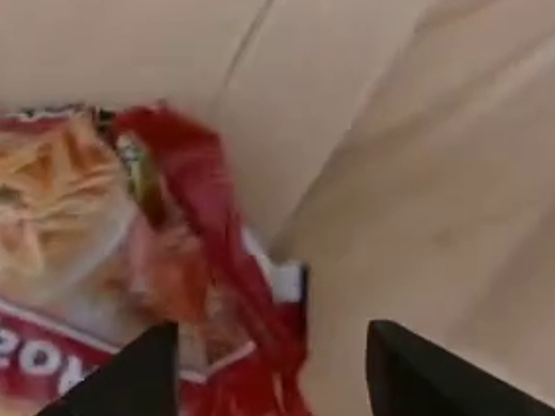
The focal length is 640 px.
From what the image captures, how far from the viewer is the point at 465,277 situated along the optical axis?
0.146 metres

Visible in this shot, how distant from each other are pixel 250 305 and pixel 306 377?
44 millimetres

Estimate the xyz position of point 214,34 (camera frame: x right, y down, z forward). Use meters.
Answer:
(-0.014, -0.037, 0.137)

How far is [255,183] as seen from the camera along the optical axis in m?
0.143

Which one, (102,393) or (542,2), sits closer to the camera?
(102,393)

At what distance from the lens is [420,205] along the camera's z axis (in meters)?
0.142

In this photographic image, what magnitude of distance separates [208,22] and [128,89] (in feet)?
0.076

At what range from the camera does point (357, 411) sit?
156mm

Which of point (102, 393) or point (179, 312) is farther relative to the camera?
point (179, 312)

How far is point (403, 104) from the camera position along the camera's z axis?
13.7 cm

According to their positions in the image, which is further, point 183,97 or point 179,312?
point 183,97

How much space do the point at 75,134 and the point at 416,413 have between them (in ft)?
0.236

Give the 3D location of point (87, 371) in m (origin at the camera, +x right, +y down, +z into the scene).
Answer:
(-0.034, 0.030, 0.111)

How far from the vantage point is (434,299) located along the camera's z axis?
0.483 feet

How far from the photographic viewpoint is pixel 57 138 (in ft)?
0.360

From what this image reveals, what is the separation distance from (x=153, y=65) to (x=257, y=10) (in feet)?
0.083

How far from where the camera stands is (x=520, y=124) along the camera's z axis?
0.449 feet

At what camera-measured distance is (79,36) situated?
0.454ft

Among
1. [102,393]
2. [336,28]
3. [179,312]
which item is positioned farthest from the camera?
[336,28]

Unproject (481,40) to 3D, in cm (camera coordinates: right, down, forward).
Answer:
(4.1, -3.4, 13.4)

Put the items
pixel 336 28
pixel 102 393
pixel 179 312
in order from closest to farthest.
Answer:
1. pixel 102 393
2. pixel 179 312
3. pixel 336 28
